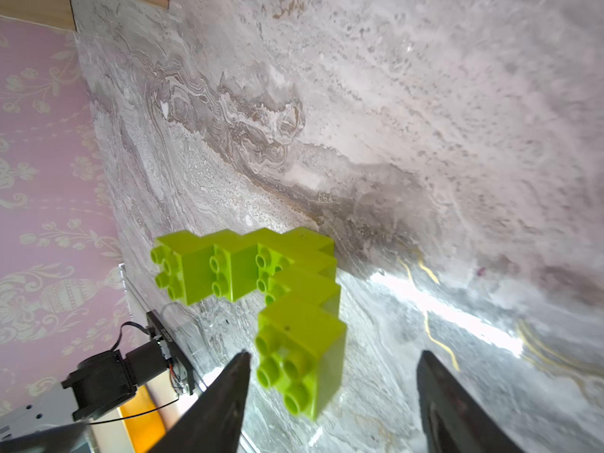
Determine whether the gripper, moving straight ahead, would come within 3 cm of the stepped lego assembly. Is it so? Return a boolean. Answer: False
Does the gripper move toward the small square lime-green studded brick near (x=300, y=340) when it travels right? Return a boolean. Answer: False
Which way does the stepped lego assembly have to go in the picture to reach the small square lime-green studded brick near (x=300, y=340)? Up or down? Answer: down
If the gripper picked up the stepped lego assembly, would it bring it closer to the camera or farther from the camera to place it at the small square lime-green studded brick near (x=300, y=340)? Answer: closer
